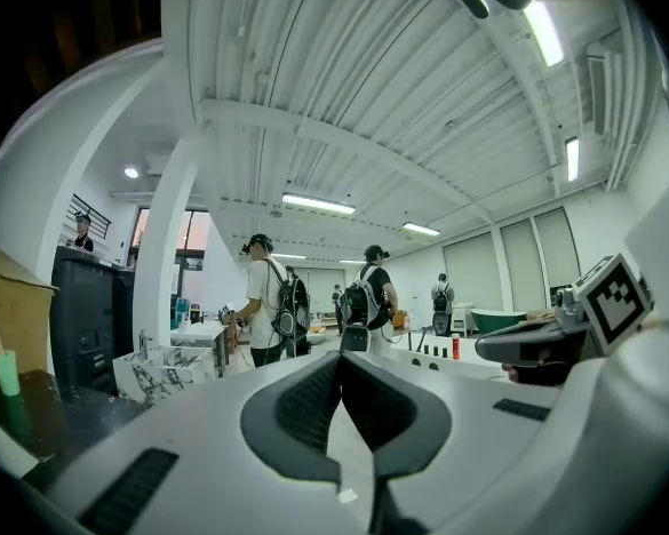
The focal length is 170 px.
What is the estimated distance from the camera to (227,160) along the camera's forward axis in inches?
73.79

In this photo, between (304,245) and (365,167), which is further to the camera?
(304,245)

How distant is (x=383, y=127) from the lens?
1575mm

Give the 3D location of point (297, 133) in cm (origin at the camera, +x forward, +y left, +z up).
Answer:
(143.0, 36.6, 132.8)

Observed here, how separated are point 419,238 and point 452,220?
111.8 centimetres

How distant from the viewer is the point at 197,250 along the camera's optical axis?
17.469ft

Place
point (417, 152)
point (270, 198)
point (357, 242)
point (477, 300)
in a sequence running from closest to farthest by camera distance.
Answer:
point (417, 152) → point (270, 198) → point (477, 300) → point (357, 242)

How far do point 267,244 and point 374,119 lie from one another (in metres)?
1.714

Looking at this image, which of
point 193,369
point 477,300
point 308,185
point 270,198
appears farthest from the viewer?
point 477,300

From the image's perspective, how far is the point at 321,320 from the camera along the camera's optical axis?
5.975 m

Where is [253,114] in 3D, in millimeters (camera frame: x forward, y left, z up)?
(1216, 770, 1435)

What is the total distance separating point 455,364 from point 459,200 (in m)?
2.731

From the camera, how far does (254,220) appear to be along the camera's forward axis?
3.612 metres

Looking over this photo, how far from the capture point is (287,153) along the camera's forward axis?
6.309ft

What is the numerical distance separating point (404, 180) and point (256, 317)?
2.698m

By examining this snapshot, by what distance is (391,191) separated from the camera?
8.927 ft

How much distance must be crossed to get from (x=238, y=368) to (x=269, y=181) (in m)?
3.140

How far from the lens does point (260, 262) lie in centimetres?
124.0

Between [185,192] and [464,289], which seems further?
[464,289]

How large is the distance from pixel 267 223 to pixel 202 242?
3.626 metres

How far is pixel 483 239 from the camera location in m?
3.466

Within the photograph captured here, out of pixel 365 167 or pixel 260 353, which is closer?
pixel 260 353

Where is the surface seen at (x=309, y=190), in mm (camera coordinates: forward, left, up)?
(2705, 420, 1282)
